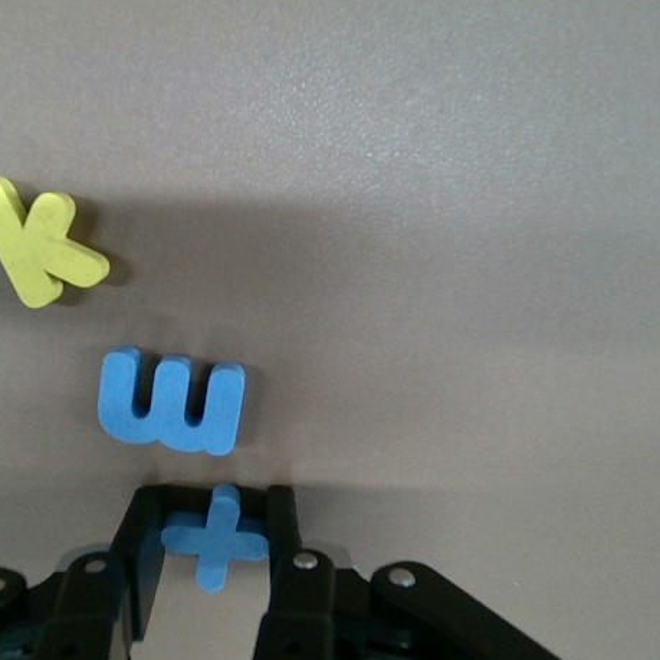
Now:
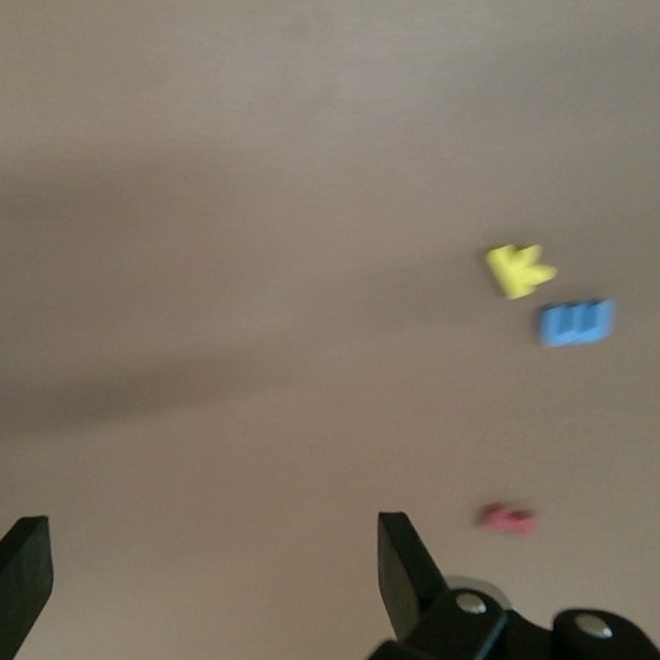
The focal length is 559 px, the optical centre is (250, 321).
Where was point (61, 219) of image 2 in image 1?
out of view
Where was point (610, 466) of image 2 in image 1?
out of view
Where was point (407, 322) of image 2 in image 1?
out of view
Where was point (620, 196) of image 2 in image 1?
[291, 136]
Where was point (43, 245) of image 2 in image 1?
out of view
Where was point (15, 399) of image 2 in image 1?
out of view
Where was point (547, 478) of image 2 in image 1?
out of view
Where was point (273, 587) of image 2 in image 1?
out of view
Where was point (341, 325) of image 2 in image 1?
out of view
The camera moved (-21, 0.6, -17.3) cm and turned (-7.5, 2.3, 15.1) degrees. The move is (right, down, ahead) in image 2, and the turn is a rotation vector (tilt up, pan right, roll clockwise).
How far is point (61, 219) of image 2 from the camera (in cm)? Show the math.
Match in image 1: out of view, so can't triangulate
Depth by eye ≈ 27.4 cm
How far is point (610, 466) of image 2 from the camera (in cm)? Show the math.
Match in image 1: out of view, so can't triangulate
Depth by eye ≈ 36.1 cm
